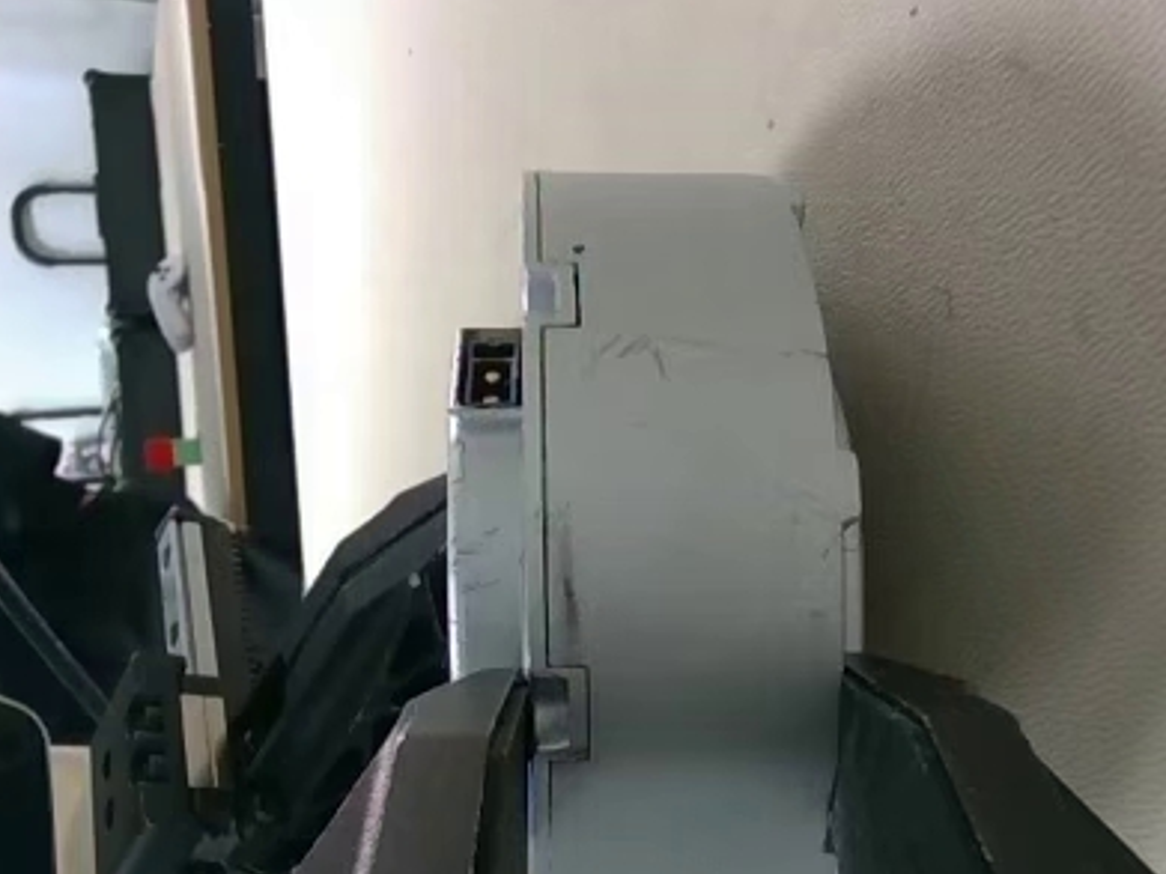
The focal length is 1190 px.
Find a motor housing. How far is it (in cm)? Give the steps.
Location: (687, 607)
Edges: (454, 590), (860, 590)
Size in pixels = 860 - 454 = 406 px
Physical size ~ 3.4 cm
Distance from the camera = focal length * physical size / size in pixels = 1190 * 3.4 / 406 = 10.0 cm
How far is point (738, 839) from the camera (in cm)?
10.0
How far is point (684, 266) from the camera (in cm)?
10.9
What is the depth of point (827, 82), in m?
0.150
